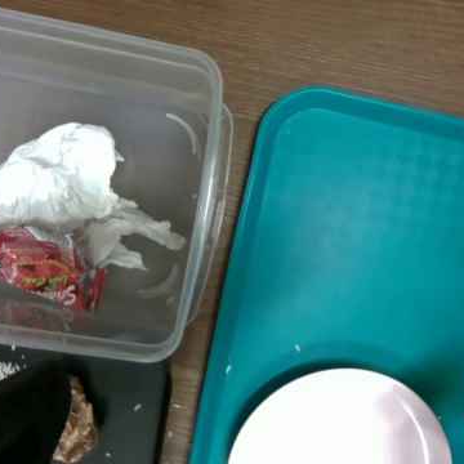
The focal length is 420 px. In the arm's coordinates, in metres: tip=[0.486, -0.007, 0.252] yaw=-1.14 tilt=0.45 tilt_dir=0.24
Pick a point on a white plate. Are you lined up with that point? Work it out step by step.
White plate: pixel (342, 416)
Going straight down, the gripper lands at: (240, 269)
Error right in the image: about 0.086 m
Error up in the image: about -0.124 m
Image right, in the arm's axes = (cos(yaw), sin(yaw)) = (cos(-1.14), sin(-1.14)) = (0.418, -0.909)
Image up, in the arm's axes = (-sin(yaw), cos(yaw)) = (0.909, 0.418)
Move = error right * image right + error up * image up = 0.086 * (0.418, -0.909) + (-0.124) * (0.909, 0.418) = (-0.077, -0.130) m
New position = tip + move = (0.486, -0.007) + (-0.077, -0.130) = (0.409, -0.137) m
Distance to move = sqrt((-0.077)^2 + (-0.130)^2) = 0.151 m
Lined up (within 0.02 m)? 0.151 >= 0.02, so no
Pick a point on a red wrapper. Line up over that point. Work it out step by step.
Red wrapper: pixel (27, 257)
Going straight down, the gripper lands at: (240, 269)
Error right in the image: about -0.148 m
Error up in the image: about 0.014 m
Image right, in the arm's axes = (cos(yaw), sin(yaw)) = (cos(-1.14), sin(-1.14)) = (0.418, -0.909)
Image up, in the arm's axes = (-sin(yaw), cos(yaw)) = (0.909, 0.418)
Move = error right * image right + error up * image up = -0.148 * (0.418, -0.909) + 0.014 * (0.909, 0.418) = (-0.049, 0.140) m
New position = tip + move = (0.486, -0.007) + (-0.049, 0.140) = (0.437, 0.133) m
Distance to move = sqrt((-0.049)^2 + 0.140^2) = 0.148 m
Already lined up (within 0.02 m)? 0.148 >= 0.02, so no
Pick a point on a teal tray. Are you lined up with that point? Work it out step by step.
Teal tray: pixel (422, 219)
Going straight down, the gripper lands at: (240, 269)
Error right in the image: about 0.154 m
Error up in the image: about 0.043 m
Image right, in the arm's axes = (cos(yaw), sin(yaw)) = (cos(-1.14), sin(-1.14)) = (0.418, -0.909)
Image up, in the arm's axes = (-sin(yaw), cos(yaw)) = (0.909, 0.418)
Move = error right * image right + error up * image up = 0.154 * (0.418, -0.909) + 0.043 * (0.909, 0.418) = (0.103, -0.122) m
New position = tip + move = (0.486, -0.007) + (0.103, -0.122) = (0.589, -0.129) m
Distance to move = sqrt(0.103^2 + (-0.122)^2) = 0.160 m
Lined up (within 0.02 m)? 0.160 >= 0.02, so no
